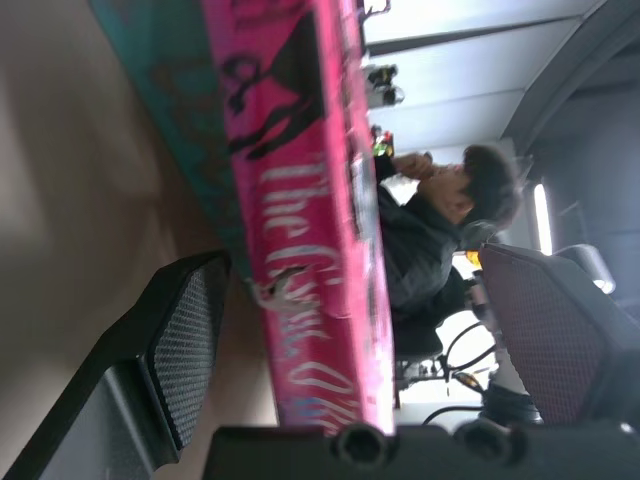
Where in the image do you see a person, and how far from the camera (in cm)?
(440, 229), 94.3 cm

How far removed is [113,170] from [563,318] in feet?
0.364

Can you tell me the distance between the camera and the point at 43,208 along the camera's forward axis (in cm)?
8.4

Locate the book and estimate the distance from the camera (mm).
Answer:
(309, 229), 81 mm

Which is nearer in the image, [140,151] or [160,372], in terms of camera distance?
[160,372]

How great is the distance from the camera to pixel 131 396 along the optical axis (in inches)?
2.45

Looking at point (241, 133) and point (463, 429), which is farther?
point (241, 133)

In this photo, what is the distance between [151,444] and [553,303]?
77 mm

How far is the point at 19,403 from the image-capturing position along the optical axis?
0.072 m

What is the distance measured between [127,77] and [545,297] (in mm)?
123

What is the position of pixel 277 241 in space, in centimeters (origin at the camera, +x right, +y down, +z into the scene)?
(-0.9, 0.0, 8.3)

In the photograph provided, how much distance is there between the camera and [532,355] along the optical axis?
8.0 centimetres

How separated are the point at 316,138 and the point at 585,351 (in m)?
0.060

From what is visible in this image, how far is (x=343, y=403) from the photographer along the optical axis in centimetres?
8.9

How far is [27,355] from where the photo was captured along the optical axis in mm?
75

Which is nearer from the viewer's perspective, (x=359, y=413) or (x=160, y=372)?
(x=160, y=372)

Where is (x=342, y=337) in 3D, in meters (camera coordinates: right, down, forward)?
(0.005, 0.020, 0.083)

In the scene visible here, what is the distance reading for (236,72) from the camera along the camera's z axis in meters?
0.075

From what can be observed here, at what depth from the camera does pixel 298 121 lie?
0.247 feet
